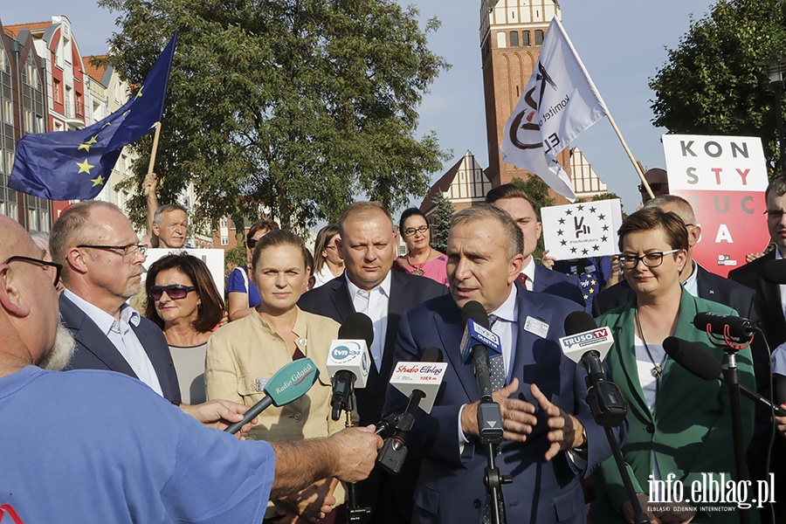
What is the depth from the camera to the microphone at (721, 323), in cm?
313.5
